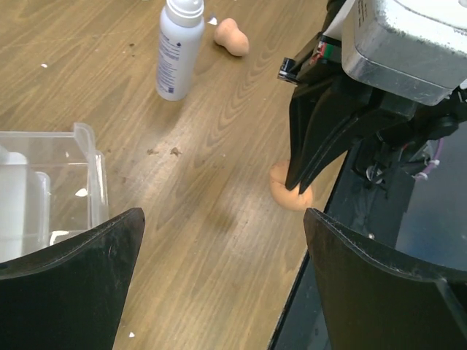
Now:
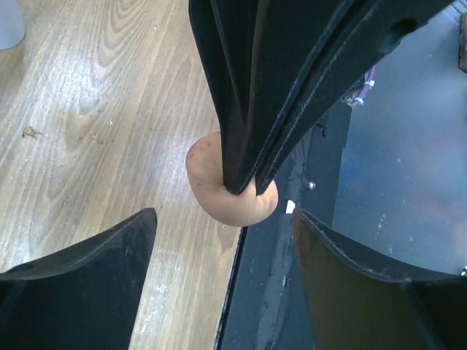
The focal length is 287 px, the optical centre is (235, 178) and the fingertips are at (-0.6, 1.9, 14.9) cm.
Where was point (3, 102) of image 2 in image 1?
[165, 131]
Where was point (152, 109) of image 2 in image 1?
[253, 151]
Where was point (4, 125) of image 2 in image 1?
[162, 144]
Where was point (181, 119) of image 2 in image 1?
[271, 162]
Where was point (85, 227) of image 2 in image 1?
[193, 222]
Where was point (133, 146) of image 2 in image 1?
[235, 174]
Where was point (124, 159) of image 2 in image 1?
[227, 181]
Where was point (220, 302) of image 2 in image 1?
[277, 313]
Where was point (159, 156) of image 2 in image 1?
[252, 184]
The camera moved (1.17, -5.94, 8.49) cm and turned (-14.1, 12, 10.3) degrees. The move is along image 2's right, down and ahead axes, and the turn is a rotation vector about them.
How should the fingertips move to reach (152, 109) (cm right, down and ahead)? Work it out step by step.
In image 1: (253, 151)
Lens distortion: small
Corrected for the turn = (253, 151) rotated by (14.1, -12, -10.3) degrees = (180, 79)
Shift in y = 79 - 109 = -30 px
Pixels from centre = 79 - 178 = -99 px
Depth = (focal length * move down - pixels from centre * move ahead) / shift = (287 * (-5.94) - (-99) * 8.49) / (-30) = (-1704.78 - (-840.51)) / (-30) = -864.27 / (-30) = 28.8 cm
Right of the camera = (x - centre x) * depth / focal length = (152 - 235) * 28.8 / 287 = -8.3 cm
Down from the camera = (y - centre y) * depth / focal length = (109 - 178) * 28.8 / 287 = -6.9 cm
From the fingertips = (right, down, depth) - fingertips = (-8.3, -6.9, 28.8) - (-0.6, 1.9, 14.9) = (-7.7, -8.8, 13.9) cm
Between the fingers? no
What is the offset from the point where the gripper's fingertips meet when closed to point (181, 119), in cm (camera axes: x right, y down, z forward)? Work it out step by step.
In image 1: (271, 162)
Lens distortion: small
Corrected for the turn = (271, 162) rotated by (14.1, -12, -10.3) degrees = (201, 88)
Shift in y = 88 - 119 = -31 px
Pixels from centre = 88 - 178 = -90 px
Depth = (focal length * move down - pixels from centre * move ahead) / shift = (287 * (-5.94) - (-90) * 8.49) / (-31) = (-1704.78 - (-764.1)) / (-31) = -940.68 / (-31) = 30.3 cm
Right of the camera = (x - centre x) * depth / focal length = (181 - 235) * 30.3 / 287 = -5.7 cm
Down from the camera = (y - centre y) * depth / focal length = (119 - 178) * 30.3 / 287 = -6.2 cm
From the fingertips = (right, down, depth) - fingertips = (-5.7, -6.2, 30.3) - (-0.6, 1.9, 14.9) = (-5.1, -8.1, 15.4) cm
Between the fingers? no
